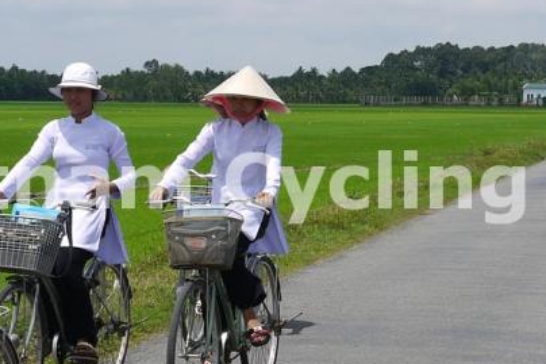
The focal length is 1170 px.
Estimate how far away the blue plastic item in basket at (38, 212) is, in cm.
607.8
